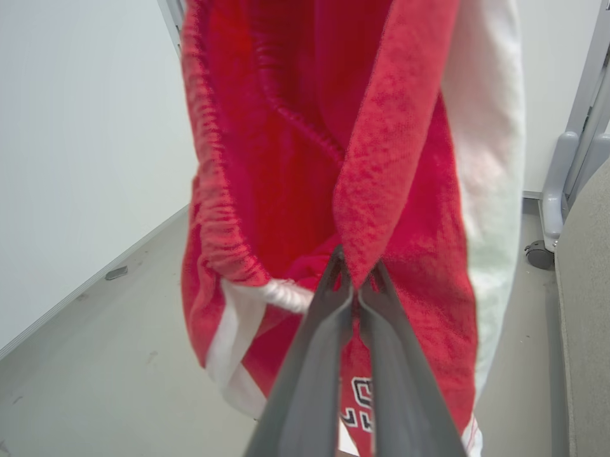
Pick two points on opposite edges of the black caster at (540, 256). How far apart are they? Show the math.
Actual size ~ 6.5 cm
Opposite edges: (530, 244), (550, 269)
Size in the image = sqrt((550 - 530)**2 + (269 - 244)**2) = 32 px
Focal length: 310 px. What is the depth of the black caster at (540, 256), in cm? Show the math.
Distance from the camera = focal length * actual size / size in the image = 310 * 6.5 / 32 = 63.0 cm
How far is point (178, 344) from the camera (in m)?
0.63
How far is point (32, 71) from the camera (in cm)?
54.3
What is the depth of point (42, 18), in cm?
53.6
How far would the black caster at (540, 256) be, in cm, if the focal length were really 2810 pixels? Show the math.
Distance from the camera = focal length * actual size / size in the image = 2810 * 6.5 / 32 = 570.8 cm
